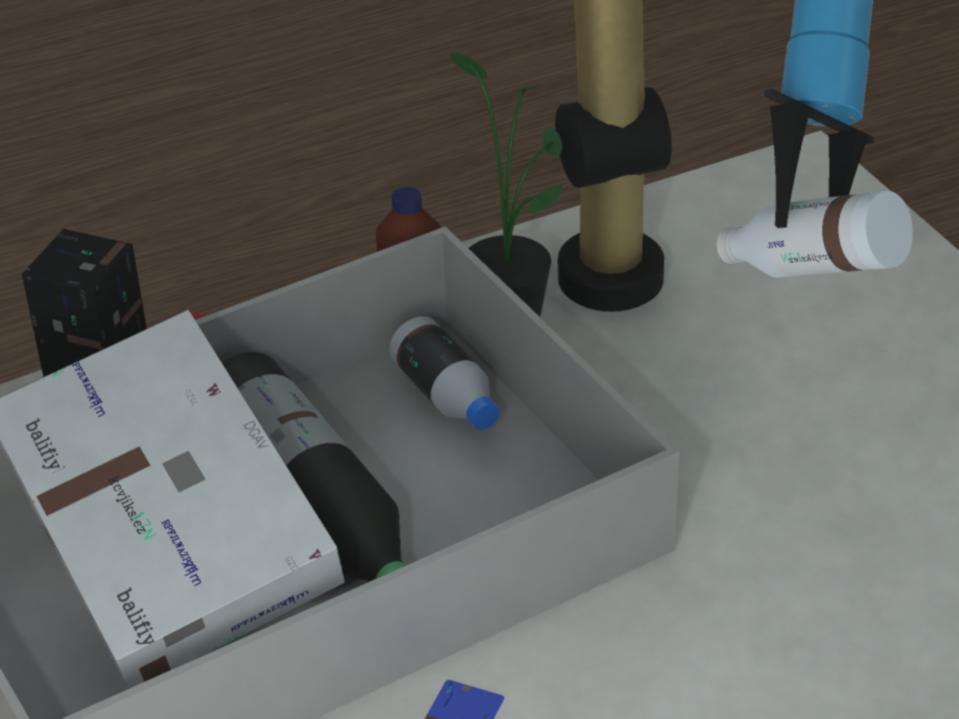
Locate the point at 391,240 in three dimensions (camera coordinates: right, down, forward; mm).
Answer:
(-88, -119, 2075)

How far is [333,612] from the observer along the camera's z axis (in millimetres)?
1673

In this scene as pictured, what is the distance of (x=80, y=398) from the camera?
70.52 inches

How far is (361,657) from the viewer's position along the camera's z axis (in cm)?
172.2

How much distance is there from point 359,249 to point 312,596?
2107mm

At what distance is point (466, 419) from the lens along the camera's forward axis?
6.621 ft

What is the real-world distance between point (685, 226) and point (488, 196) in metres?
1.659

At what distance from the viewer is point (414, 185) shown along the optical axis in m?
3.938

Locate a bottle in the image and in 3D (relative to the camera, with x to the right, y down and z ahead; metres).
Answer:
(824, 236), at (0.268, -0.096, 1.613)

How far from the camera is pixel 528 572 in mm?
1780

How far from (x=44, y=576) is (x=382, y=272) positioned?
0.445 meters

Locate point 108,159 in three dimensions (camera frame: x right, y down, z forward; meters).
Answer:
(-0.722, -0.390, 4.036)

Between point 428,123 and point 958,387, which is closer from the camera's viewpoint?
point 958,387

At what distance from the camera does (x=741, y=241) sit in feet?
5.537

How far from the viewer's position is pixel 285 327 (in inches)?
79.40

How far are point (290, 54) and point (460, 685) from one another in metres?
2.745

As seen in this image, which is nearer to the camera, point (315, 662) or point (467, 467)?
point (315, 662)

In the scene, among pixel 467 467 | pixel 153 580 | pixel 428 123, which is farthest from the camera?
pixel 428 123
